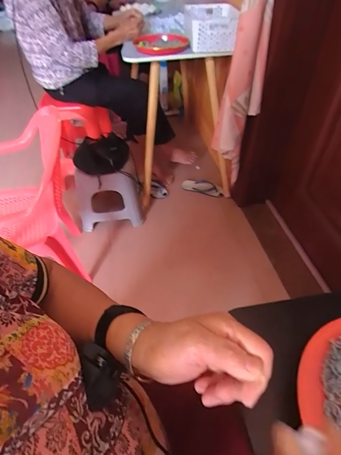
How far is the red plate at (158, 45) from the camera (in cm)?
115.7
